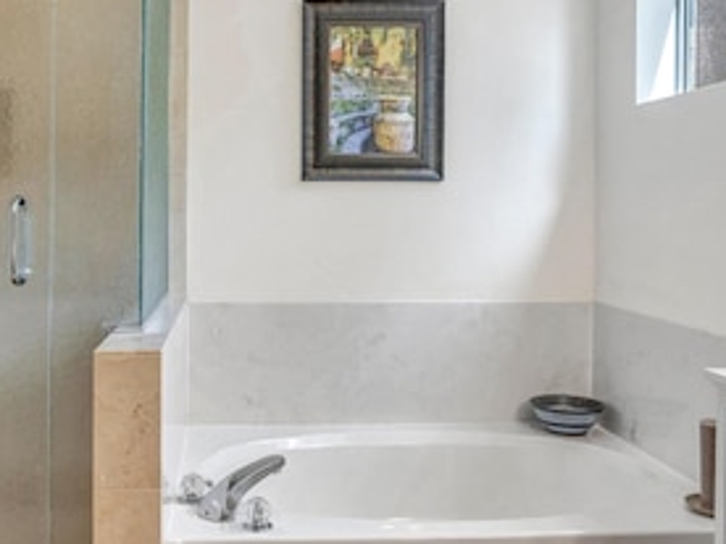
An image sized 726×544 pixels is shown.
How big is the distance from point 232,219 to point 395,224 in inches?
22.9

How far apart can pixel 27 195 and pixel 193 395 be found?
3.54 feet

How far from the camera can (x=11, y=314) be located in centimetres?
182

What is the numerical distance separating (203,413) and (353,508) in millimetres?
606

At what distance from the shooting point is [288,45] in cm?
262

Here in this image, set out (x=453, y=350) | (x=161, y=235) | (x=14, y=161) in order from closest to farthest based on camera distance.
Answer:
(x=14, y=161), (x=161, y=235), (x=453, y=350)

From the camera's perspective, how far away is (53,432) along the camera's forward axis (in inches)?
73.4

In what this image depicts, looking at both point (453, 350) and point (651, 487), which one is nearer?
point (651, 487)

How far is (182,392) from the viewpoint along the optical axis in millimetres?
2508

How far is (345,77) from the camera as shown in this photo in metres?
2.65

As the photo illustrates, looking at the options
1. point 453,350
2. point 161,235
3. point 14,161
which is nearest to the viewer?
point 14,161

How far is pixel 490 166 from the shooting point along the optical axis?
110 inches

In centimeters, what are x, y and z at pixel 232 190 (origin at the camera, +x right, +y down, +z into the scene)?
(-47, -29, 263)

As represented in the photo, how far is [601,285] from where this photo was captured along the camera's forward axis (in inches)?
112

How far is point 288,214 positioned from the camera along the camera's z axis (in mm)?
2671

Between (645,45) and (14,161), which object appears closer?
(14,161)

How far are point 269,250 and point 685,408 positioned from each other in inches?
54.6

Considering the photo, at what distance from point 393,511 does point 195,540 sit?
99 cm

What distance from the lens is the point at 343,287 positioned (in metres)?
2.72

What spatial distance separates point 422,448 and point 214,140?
1283mm

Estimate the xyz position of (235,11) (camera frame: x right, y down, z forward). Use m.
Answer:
(-0.46, -0.92, 2.59)

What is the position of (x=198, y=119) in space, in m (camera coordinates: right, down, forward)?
(-0.59, -0.54, 2.60)

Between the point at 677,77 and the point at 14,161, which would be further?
the point at 677,77
